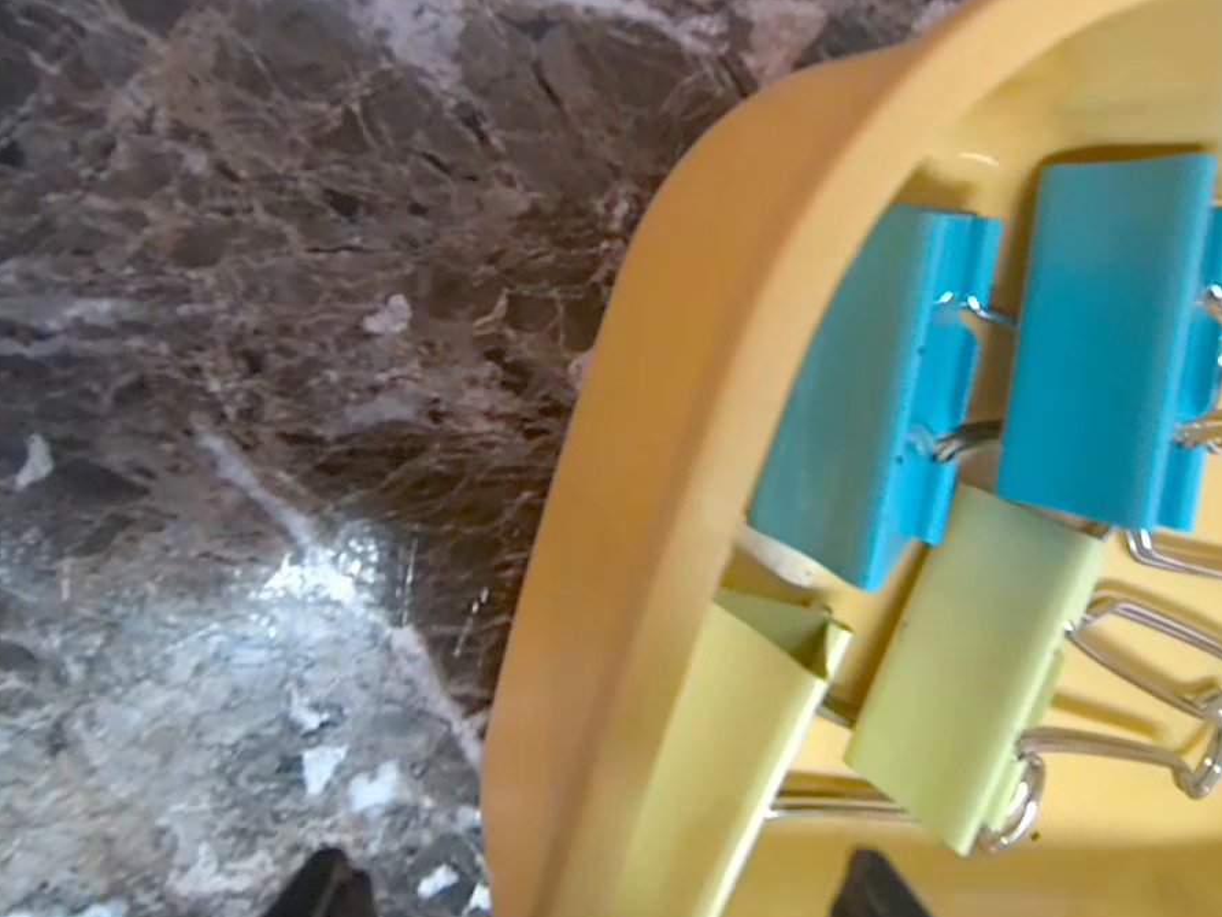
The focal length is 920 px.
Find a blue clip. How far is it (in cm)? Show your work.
Pixel: (859, 477)
Endpoints: (828, 567), (955, 212)
Size in pixels = √((955 − 828)² + (567 − 212)²) = 377 px
Physical size ≈ 5.1 cm
Depth = focal length × physical size / size in pixels = 920 × 5.1 / 377 = 12.4 cm
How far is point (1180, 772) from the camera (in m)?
0.196
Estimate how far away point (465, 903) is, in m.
0.158
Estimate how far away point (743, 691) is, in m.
0.139
